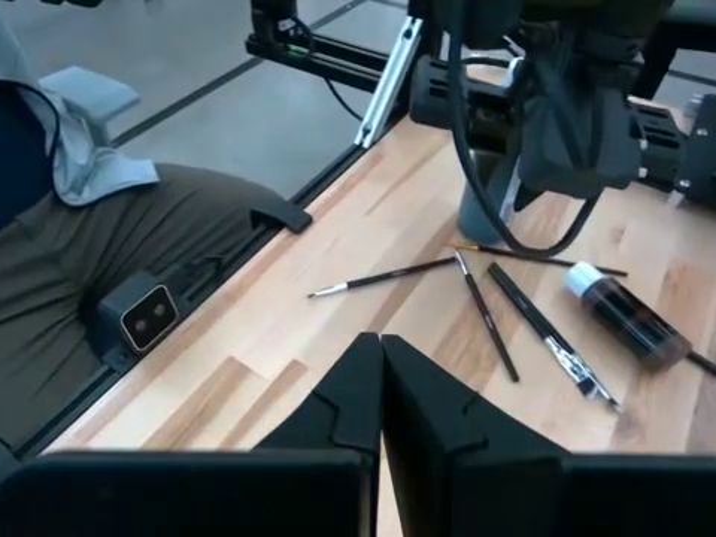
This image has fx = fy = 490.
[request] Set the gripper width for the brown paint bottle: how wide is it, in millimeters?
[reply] approx. 30 mm
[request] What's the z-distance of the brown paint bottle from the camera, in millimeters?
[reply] approx. 356 mm
